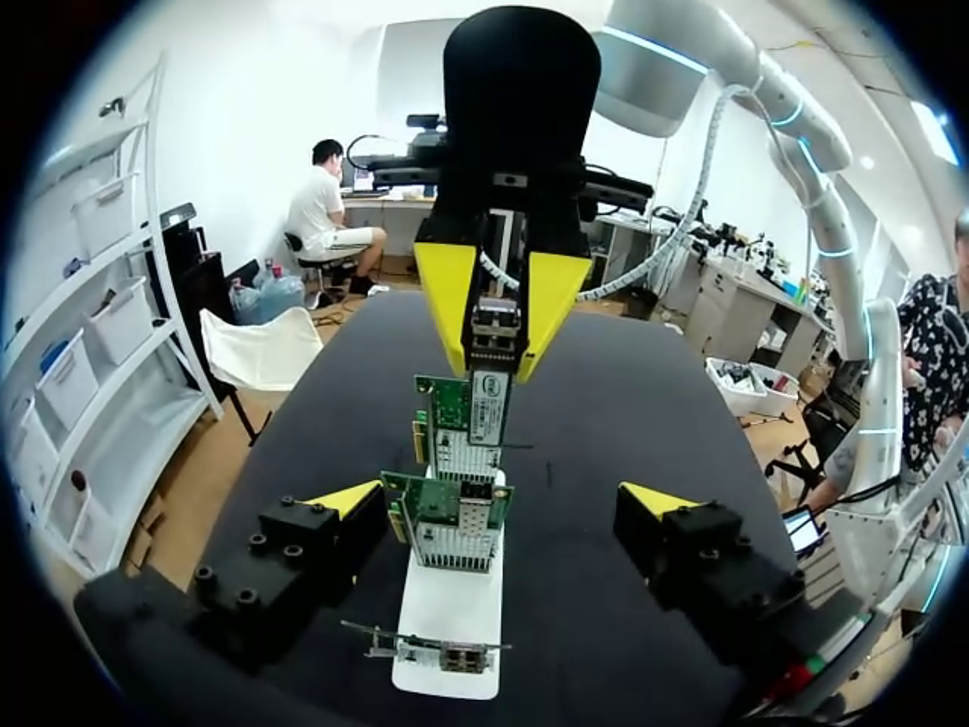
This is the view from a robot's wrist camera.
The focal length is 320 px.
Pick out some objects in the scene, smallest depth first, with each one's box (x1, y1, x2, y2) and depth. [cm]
green circuit board: [382, 471, 513, 529]; 15.3 cm
green circuit board: [415, 376, 471, 432]; 21.3 cm
white chair: [200, 307, 322, 447]; 97.8 cm
clear plastic water bottle: [230, 279, 262, 326]; 135.6 cm
clear plastic water bottle: [260, 265, 306, 323]; 147.7 cm
white storage bin: [706, 357, 766, 417]; 148.0 cm
clear plastic water bottle: [253, 257, 274, 291]; 156.8 cm
black office chair: [283, 232, 359, 309]; 240.4 cm

